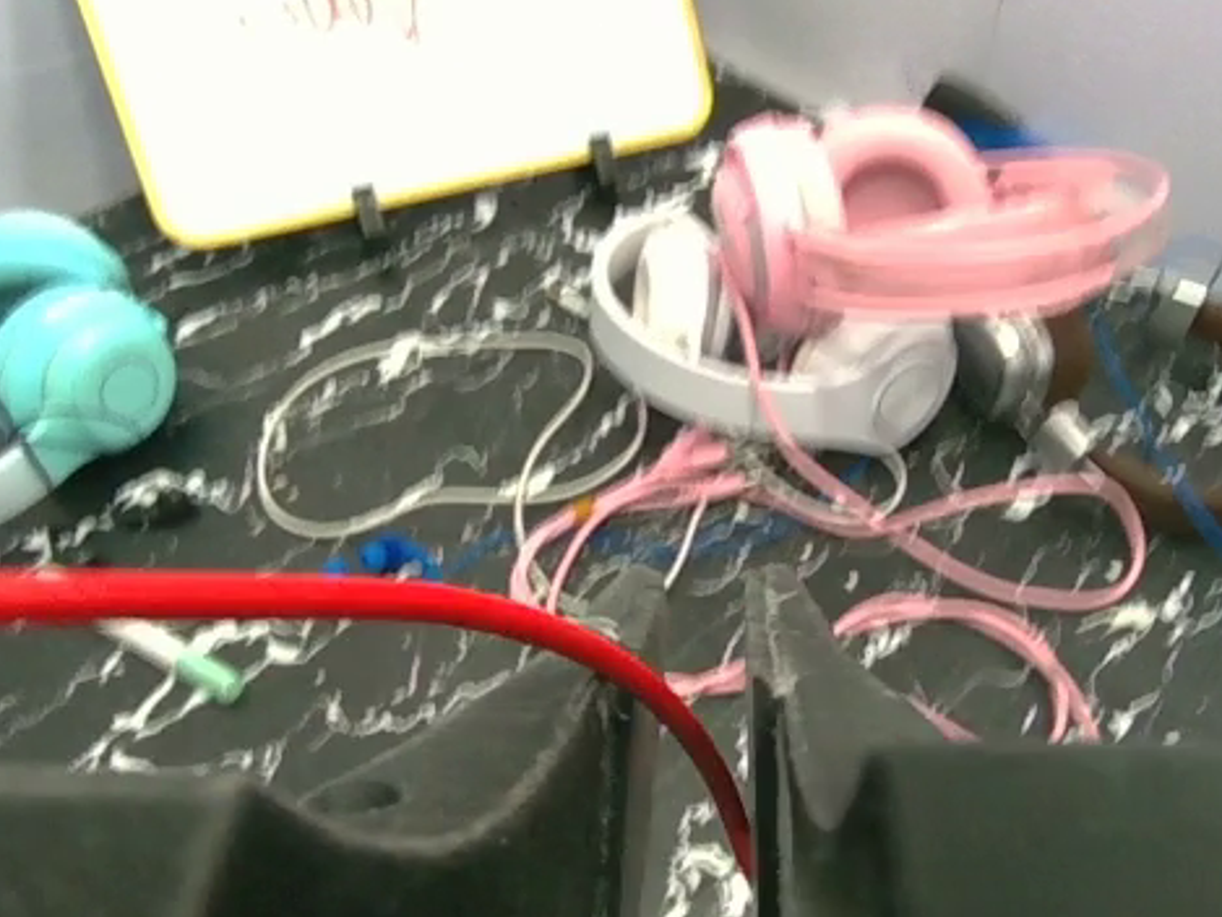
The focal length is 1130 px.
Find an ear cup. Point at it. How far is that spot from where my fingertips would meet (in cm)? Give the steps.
Where the fingertips would meet: at (697, 588), depth ≈ 14.9 cm
Ear cup: at (76, 366), depth ≈ 53.3 cm
Forward = object depth − fingertip depth = 53.3 − 14.9 = 38.4 cm
Right of the fingertips ≈ -31.6 cm
Down from the fingertips ≈ -6.0 cm
Total distance = √(forward² + right² + down²) = √(38.4² + (-31.6)² + (-6.0)²) = 50.1 cm
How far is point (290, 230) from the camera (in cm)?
68.1
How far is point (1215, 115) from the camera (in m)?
0.628
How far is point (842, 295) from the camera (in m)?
0.491
